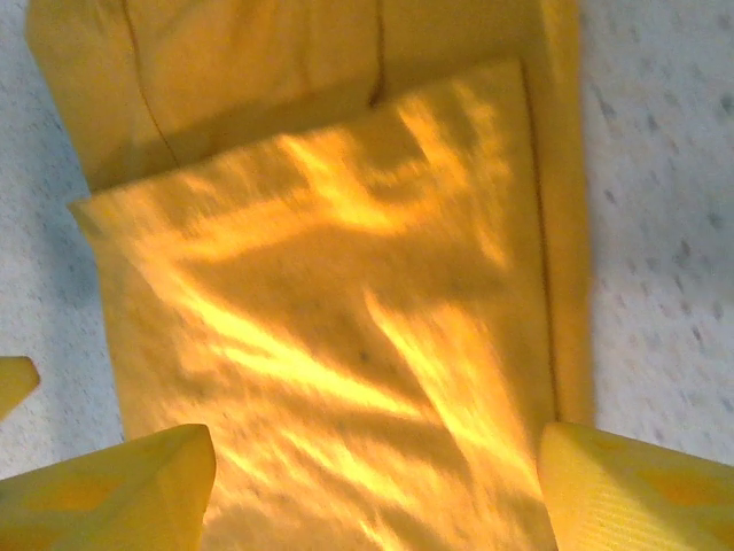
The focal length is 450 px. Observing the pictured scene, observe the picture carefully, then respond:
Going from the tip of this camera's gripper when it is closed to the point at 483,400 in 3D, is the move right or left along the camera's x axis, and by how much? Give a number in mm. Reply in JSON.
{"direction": "right", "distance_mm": 33}

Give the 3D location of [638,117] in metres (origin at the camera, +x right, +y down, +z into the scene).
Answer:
(0.067, -0.041, 0.111)

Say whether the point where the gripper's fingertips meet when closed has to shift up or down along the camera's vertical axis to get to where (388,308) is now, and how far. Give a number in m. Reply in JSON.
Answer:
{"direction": "up", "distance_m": 0.026}

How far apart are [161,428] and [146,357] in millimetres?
37

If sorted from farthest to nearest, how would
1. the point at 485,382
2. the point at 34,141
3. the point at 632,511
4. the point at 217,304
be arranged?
1. the point at 34,141
2. the point at 217,304
3. the point at 485,382
4. the point at 632,511

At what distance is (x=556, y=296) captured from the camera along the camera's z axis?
0.127 m

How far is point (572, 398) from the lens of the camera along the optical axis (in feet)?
0.428

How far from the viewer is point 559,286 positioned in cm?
12.6

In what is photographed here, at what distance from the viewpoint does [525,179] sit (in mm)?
122

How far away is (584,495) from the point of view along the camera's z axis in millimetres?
75

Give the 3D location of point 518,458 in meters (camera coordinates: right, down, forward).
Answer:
(0.045, 0.054, 0.134)

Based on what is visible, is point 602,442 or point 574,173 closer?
point 602,442

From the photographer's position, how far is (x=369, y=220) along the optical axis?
14.0 centimetres

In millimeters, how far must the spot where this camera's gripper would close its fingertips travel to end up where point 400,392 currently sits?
59

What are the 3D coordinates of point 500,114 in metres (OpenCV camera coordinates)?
(0.035, -0.045, 0.120)

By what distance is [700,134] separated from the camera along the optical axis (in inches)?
4.15

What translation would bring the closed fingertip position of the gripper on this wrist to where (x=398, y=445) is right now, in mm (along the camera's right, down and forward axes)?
(9, 23, 63)

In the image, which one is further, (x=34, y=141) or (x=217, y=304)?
(x=34, y=141)

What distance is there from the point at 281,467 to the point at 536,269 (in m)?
0.133

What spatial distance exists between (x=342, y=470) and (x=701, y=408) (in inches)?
4.71

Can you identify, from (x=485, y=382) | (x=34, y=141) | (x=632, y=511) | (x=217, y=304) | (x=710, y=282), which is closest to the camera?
(x=632, y=511)

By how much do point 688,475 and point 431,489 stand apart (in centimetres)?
9.8

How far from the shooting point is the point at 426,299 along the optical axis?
0.455 ft

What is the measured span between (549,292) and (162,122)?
15.5 centimetres

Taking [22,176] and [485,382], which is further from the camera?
[22,176]

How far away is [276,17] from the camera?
0.146 m

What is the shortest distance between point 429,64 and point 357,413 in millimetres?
118
